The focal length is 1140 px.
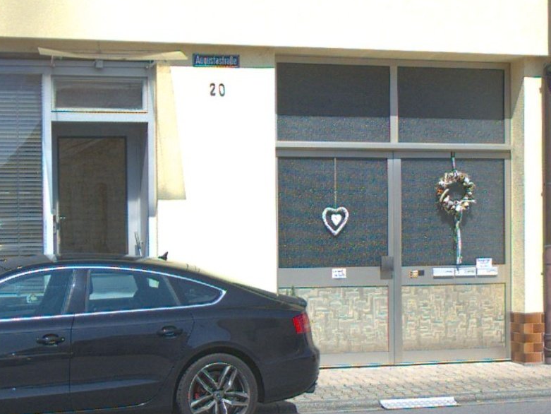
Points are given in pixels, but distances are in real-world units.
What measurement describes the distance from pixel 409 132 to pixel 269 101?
5.80ft

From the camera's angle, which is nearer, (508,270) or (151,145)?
(151,145)

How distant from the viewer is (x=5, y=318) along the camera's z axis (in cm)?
982

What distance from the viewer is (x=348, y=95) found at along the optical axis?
12.6 meters

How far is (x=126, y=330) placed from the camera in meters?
8.63

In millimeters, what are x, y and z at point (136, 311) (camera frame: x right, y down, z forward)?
(-1075, 769, 8764)

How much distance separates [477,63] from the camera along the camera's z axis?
1309 centimetres

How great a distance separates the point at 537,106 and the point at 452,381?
321cm

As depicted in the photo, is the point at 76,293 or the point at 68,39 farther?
the point at 68,39

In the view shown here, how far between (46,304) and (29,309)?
0.16m

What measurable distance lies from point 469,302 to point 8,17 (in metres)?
5.89

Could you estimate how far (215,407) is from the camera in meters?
8.86

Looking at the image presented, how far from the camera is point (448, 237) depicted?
1295cm

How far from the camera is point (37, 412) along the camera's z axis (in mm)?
8400

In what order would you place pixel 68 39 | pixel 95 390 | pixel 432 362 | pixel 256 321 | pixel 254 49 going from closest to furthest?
pixel 95 390 → pixel 256 321 → pixel 68 39 → pixel 254 49 → pixel 432 362

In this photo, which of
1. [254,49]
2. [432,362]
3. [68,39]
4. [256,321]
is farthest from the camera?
[432,362]

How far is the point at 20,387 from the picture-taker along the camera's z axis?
27.4 ft

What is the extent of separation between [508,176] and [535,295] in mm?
1323

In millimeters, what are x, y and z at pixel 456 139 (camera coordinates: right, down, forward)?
(2054, -722, 13041)

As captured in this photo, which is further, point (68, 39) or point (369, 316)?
point (369, 316)

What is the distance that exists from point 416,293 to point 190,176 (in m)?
2.94

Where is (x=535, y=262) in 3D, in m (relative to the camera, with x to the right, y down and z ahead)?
(2.93, 0.60, 12.95)

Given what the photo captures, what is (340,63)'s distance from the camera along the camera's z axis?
12604mm
